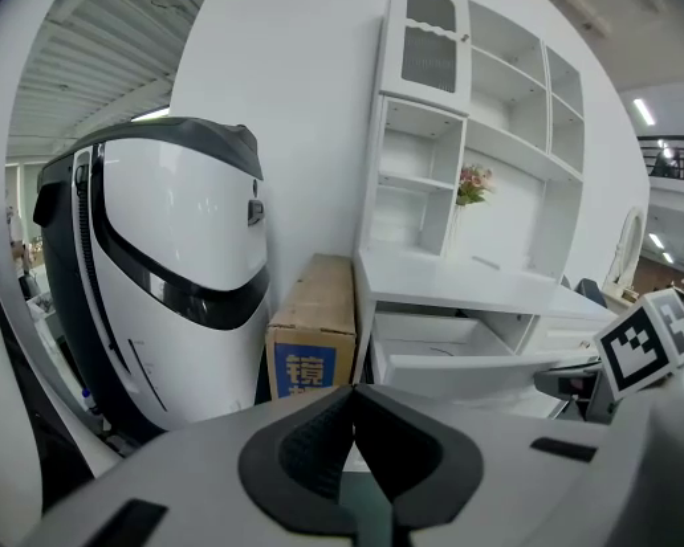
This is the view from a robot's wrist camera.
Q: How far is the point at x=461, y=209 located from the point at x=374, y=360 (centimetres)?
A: 67.1 centimetres
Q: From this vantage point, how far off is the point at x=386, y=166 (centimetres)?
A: 79.6 centimetres
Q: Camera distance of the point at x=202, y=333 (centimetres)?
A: 38.2 centimetres
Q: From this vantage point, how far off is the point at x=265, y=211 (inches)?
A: 34.1 inches
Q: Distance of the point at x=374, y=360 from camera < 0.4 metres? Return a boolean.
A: True
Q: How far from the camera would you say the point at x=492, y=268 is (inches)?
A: 27.0 inches
